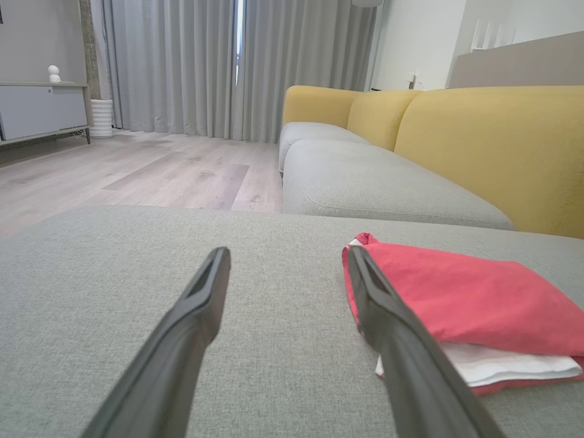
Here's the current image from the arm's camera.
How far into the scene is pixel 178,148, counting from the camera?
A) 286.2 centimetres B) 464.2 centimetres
A)
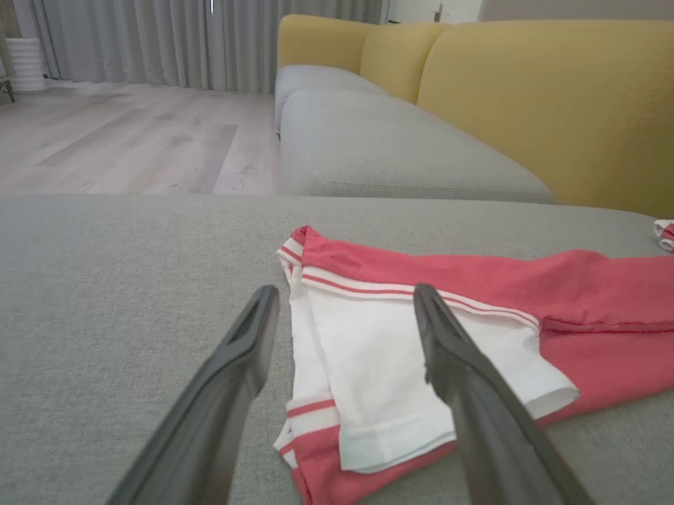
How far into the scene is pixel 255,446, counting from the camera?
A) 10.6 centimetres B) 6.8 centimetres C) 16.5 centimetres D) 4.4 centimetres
C)
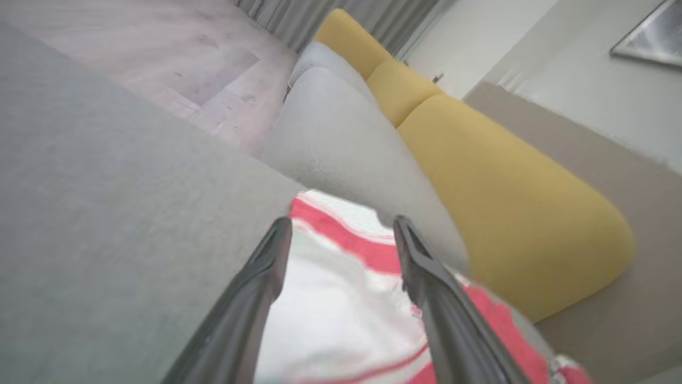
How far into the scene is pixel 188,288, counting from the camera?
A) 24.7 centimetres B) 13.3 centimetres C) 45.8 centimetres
B)
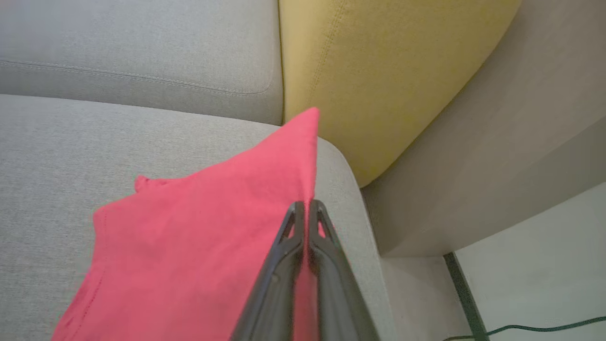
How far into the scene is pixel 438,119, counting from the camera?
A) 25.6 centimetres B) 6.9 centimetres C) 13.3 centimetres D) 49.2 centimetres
D)
